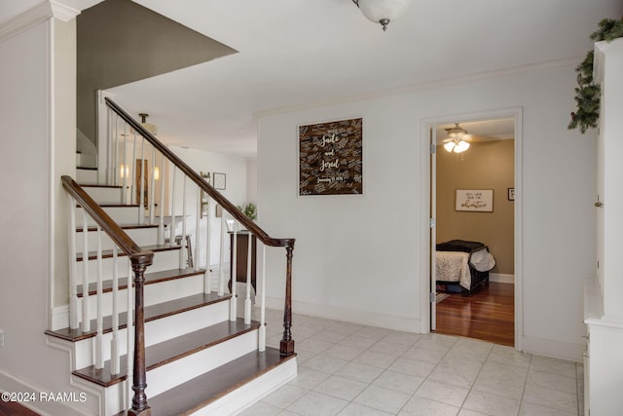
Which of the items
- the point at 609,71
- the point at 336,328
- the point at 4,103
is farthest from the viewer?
the point at 336,328

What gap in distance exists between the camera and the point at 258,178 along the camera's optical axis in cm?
505

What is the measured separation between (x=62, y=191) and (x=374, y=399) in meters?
2.33

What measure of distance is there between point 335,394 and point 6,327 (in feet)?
7.34

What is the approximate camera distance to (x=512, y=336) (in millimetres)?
3863

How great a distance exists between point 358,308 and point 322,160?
1669 millimetres

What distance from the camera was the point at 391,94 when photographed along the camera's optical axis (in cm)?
411

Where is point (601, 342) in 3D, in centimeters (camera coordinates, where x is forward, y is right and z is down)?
(181, 129, 60)

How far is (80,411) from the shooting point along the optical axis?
2148mm

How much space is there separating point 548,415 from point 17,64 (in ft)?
13.0

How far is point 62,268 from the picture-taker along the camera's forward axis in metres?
2.41

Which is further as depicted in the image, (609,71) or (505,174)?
(505,174)

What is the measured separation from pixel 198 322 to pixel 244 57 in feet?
6.83

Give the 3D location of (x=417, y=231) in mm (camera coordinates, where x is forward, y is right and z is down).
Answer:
(3971, 1036, 229)

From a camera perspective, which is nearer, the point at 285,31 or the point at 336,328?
the point at 285,31

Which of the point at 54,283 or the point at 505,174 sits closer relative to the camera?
the point at 54,283

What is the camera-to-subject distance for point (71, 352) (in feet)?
7.25

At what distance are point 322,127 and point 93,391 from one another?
3.32 metres

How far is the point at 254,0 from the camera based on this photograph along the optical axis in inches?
93.3

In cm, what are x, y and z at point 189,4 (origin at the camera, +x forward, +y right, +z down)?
(242, -73, -121)

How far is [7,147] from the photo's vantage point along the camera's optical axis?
270 cm

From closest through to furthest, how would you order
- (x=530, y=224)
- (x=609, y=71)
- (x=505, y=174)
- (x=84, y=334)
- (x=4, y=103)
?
(x=609, y=71) < (x=84, y=334) < (x=4, y=103) < (x=530, y=224) < (x=505, y=174)

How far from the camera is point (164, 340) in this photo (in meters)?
2.66
